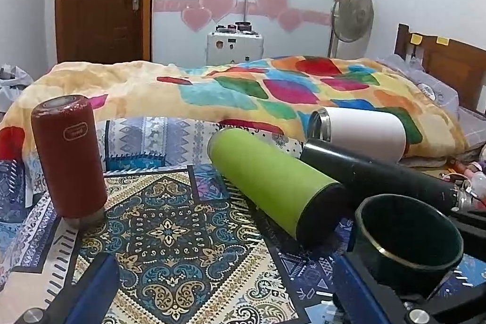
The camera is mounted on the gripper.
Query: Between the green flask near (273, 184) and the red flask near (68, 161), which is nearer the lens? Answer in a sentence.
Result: Of the red flask near (68, 161) and the green flask near (273, 184), nearest the camera position is the red flask.
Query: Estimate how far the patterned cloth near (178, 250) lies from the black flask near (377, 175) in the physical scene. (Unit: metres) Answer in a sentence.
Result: The black flask near (377, 175) and the patterned cloth near (178, 250) sit about 0.210 metres from each other.
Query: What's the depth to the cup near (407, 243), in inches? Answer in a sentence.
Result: Measured from the camera, the cup near (407, 243) is 6.8 inches away.
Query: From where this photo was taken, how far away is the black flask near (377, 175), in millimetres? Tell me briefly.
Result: The black flask near (377, 175) sits 272 millimetres from the camera.
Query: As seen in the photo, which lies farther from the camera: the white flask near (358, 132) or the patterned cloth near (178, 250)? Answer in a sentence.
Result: Of the white flask near (358, 132) and the patterned cloth near (178, 250), the more distant from the viewpoint is the white flask.
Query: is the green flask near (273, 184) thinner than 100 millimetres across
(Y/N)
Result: Y
